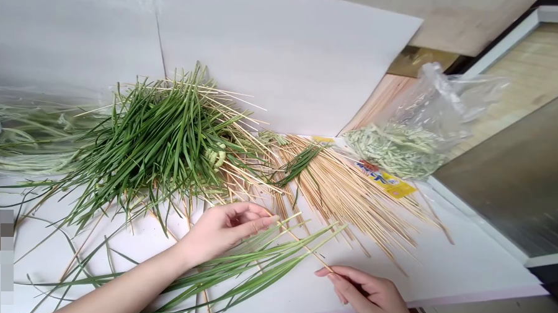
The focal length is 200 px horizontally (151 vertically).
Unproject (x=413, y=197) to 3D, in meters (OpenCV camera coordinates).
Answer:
(0.309, 0.133, 0.507)

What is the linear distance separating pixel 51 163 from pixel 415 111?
0.749 meters

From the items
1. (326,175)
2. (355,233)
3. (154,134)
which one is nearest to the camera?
(154,134)

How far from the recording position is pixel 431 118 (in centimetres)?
51.0

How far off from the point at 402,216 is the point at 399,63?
0.467 m

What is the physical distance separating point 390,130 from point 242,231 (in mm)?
507

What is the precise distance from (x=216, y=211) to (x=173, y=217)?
12.6 cm

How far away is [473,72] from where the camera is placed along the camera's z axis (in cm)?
56.5

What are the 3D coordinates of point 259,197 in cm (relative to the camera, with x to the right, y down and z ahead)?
(-4.0, 11.1, 38.5)

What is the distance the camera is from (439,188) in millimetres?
573

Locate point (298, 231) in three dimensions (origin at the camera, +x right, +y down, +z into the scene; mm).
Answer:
(35, 179, 342)

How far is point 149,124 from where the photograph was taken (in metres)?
0.334

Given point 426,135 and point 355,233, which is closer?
point 355,233

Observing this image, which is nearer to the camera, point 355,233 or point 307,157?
point 355,233

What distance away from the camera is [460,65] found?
1.951 ft

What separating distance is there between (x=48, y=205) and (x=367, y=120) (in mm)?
797

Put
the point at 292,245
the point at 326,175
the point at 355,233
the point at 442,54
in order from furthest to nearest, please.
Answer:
the point at 442,54 > the point at 326,175 > the point at 355,233 > the point at 292,245

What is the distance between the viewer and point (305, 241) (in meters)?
0.246

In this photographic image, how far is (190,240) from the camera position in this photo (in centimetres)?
18.9

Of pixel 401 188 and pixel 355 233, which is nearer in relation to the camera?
pixel 355 233

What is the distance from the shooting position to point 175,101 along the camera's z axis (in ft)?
1.248

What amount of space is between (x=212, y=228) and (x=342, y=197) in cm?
31.5

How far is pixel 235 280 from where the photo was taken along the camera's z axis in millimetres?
228
